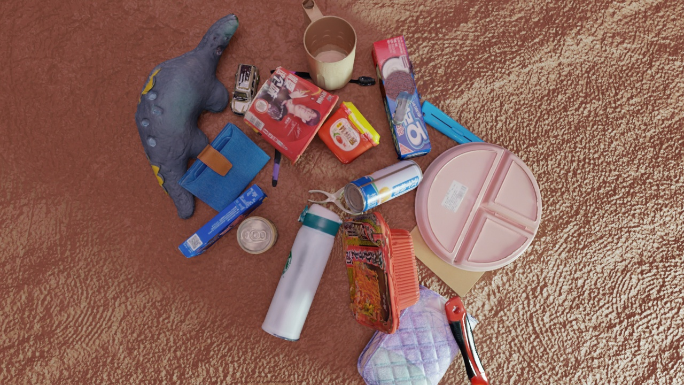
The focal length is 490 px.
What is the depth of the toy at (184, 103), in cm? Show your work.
Opposite edges: (236, 15), (175, 205)
Physical size: about 33.2 cm
Size in pixels = sqrt((236 - 175)^2 + (205 - 15)^2) = 200 px
Distance from the camera = focal length * physical size / size in pixels = 490 * 33.2 / 200 = 81.3 cm
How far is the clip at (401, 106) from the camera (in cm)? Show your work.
Opposite edges: (407, 92), (394, 124)
Physical size: about 5.8 cm
Size in pixels = sqrt((407 - 394)^2 + (124 - 92)^2) = 35 px
Distance from the camera = focal length * physical size / size in pixels = 490 * 5.8 / 35 = 81.2 cm
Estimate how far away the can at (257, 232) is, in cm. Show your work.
Opposite edges: (236, 235), (277, 235)
Physical size: about 6.8 cm
Size in pixels = 277 - 236 = 41 px
Distance from the camera = focal length * physical size / size in pixels = 490 * 6.8 / 41 = 81.3 cm
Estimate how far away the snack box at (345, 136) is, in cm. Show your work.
Opposite edges: (340, 104), (375, 146)
Physical size: about 9.4 cm
Size in pixels = sqrt((375 - 340)^2 + (146 - 104)^2) = 55 px
Distance from the camera = focal length * physical size / size in pixels = 490 * 9.4 / 55 = 83.7 cm
